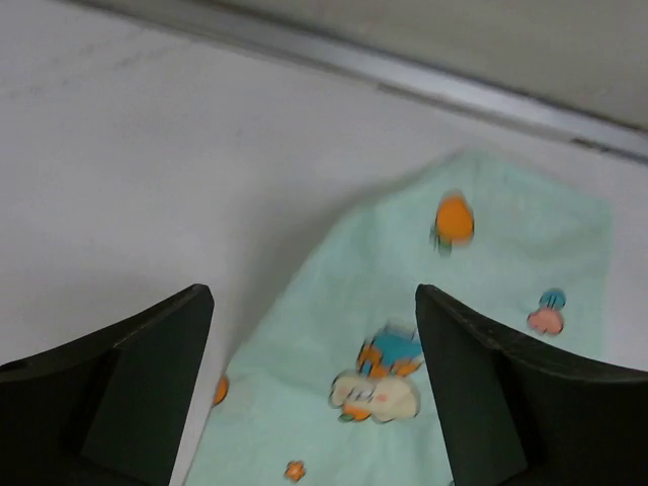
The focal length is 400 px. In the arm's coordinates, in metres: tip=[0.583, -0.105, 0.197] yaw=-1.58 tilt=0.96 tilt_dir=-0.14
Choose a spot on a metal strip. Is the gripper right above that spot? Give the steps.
Metal strip: at (425, 76)
Where the gripper would land: (281, 280)
Offset right in the picture ~ 0.119 m
Offset up in the picture ~ 0.169 m
Picture right, in the arm's axes = (cos(yaw), sin(yaw)) = (cos(-1.58), sin(-1.58)) = (-0.009, -1.000)
Picture up, in the arm's axes = (-sin(yaw), cos(yaw)) = (1.000, -0.009)
Move = offset right * picture right + offset up * picture up = 0.119 * (-0.009, -1.000) + 0.169 * (1.000, -0.009) = (0.168, -0.121) m
Goal = tip + move = (0.583, -0.105) + (0.168, -0.121) = (0.751, -0.226) m
Length of the move = sqrt(0.168**2 + (-0.121)**2) = 0.207 m
Lined up (within 0.02 m)? 0.207 >= 0.02, so no
